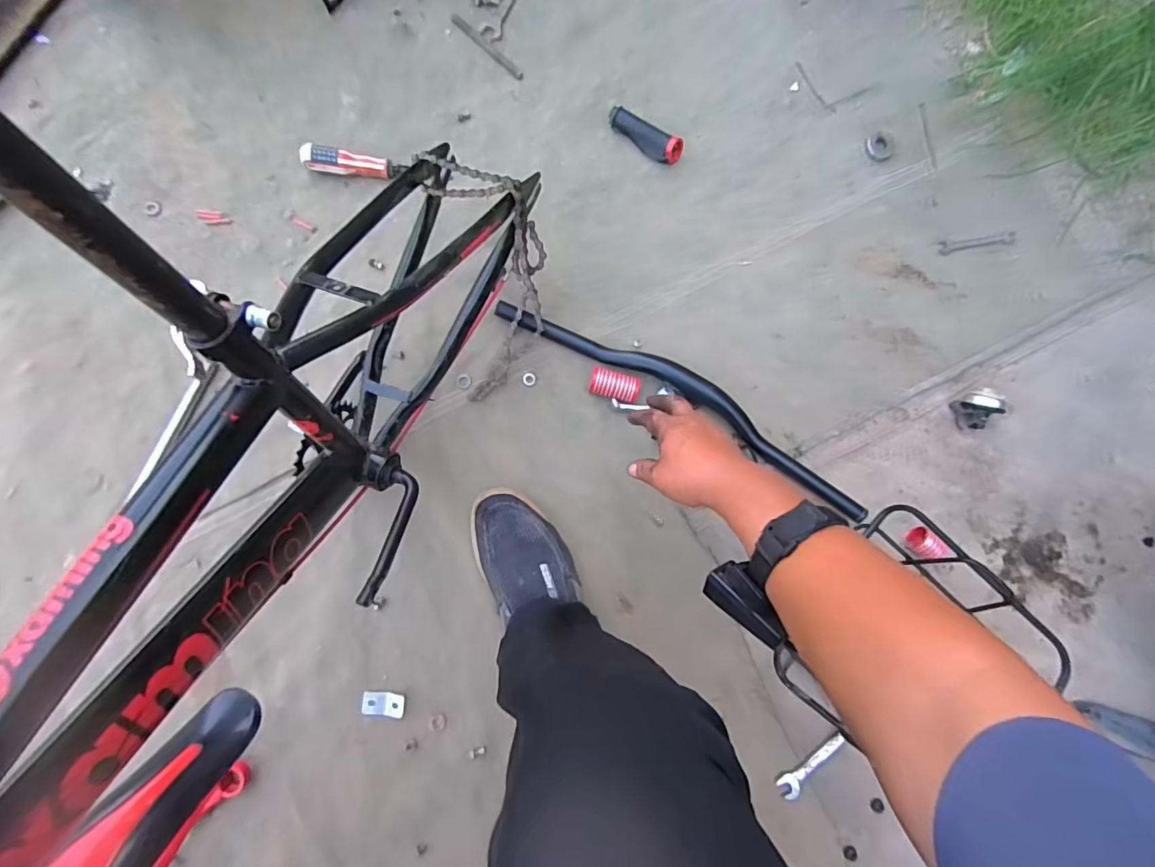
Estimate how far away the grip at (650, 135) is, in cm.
71.1
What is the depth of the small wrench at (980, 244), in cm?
73.3
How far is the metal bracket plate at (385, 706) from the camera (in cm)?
60.4
